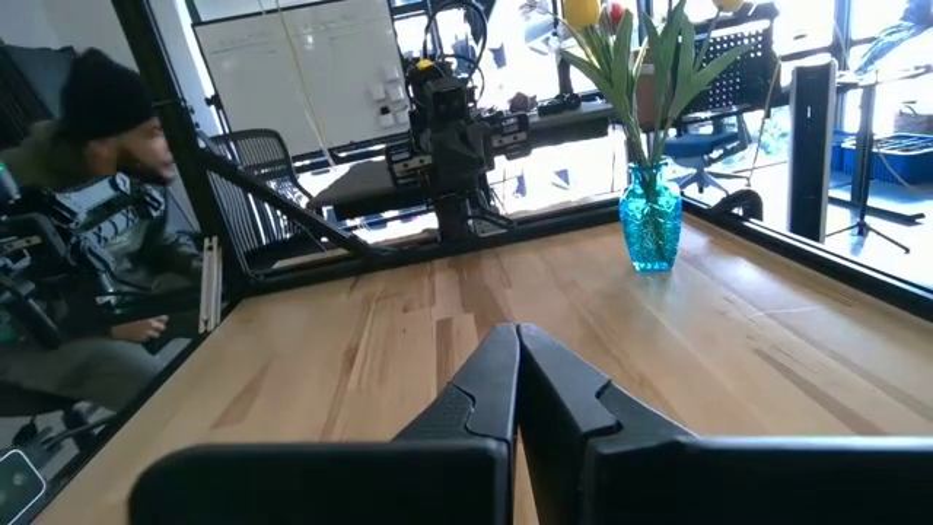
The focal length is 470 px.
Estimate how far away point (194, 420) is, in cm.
44.8
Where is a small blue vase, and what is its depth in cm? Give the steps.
Location: (649, 203)
Opposite edges: (650, 168), (650, 270)
Size in pixels = 270 - 168 = 102 px
Physical size ≈ 12.3 cm
Depth = focal length · physical size / size in pixels = 470 · 12.3 / 102 = 56.7 cm
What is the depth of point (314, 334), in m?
0.577
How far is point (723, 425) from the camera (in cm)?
32.4
